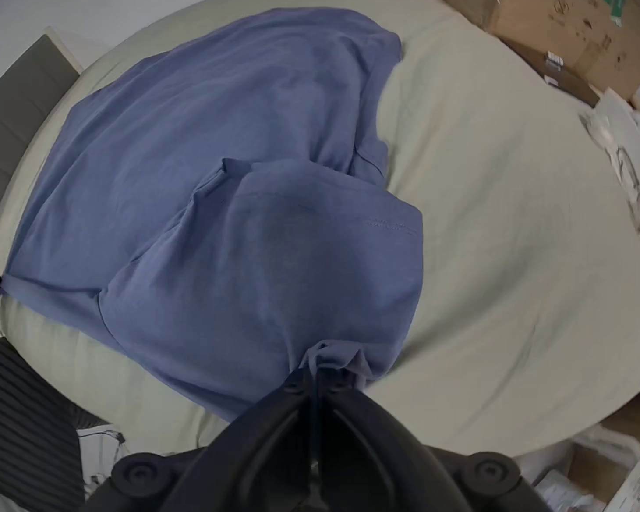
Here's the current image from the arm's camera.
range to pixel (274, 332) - 0.133m
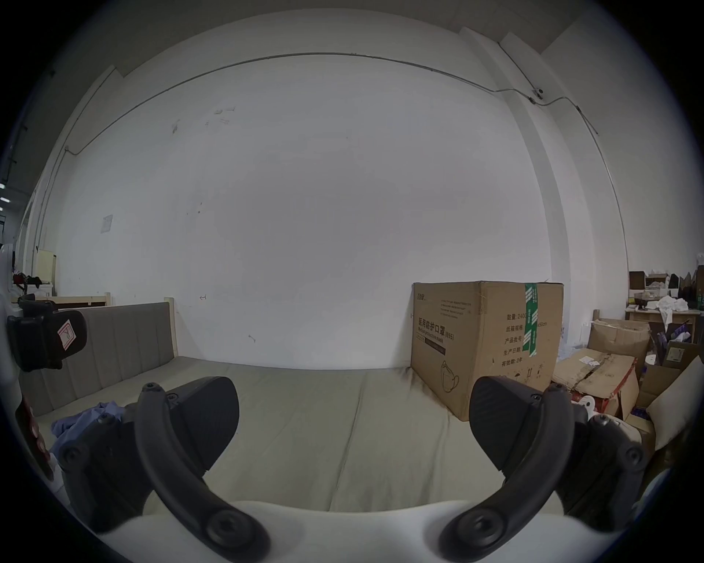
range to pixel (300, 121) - 1.136m
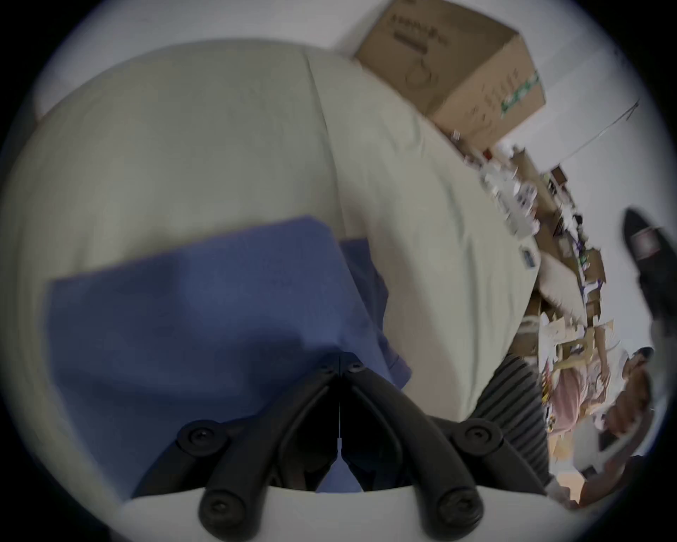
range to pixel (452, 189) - 0.307m
